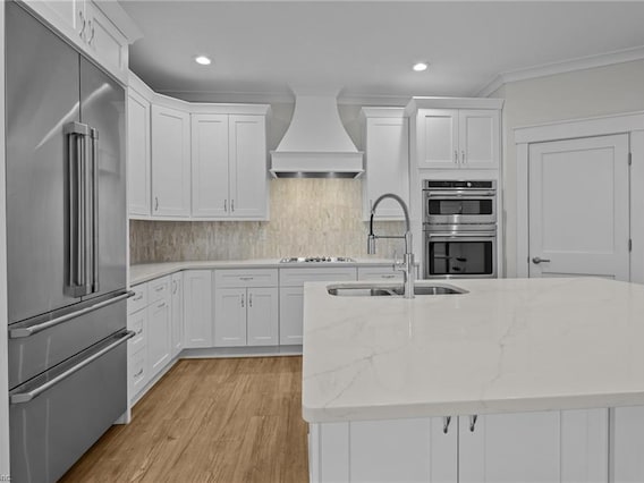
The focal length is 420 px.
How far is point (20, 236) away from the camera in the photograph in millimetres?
1588

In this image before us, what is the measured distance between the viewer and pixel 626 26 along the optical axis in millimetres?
2999

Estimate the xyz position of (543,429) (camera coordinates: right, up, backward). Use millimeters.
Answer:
(469, -397, -866)

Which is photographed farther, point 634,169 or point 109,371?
point 634,169

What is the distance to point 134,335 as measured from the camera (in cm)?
254

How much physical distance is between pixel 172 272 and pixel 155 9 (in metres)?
1.94

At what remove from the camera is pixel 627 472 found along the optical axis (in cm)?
85

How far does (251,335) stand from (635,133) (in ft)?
12.4

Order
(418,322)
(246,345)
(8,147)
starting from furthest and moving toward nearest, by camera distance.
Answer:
(246,345), (8,147), (418,322)

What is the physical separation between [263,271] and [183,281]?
2.35 feet

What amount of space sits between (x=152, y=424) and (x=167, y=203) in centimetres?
197

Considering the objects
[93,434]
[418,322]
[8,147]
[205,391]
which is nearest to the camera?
[418,322]

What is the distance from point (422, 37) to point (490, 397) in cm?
310

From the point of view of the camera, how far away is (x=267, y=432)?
2435 mm

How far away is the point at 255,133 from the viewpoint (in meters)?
4.13

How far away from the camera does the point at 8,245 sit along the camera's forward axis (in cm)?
153

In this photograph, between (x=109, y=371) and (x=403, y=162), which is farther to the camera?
(x=403, y=162)

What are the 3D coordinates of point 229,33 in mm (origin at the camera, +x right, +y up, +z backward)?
(-681, 1539, -3103)

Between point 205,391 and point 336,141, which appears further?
point 336,141

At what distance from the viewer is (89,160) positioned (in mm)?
1985

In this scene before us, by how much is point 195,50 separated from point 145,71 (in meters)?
0.77

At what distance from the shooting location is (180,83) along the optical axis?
13.6 ft

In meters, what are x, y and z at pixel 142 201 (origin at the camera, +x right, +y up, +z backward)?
(-1.47, 0.33, -3.47)
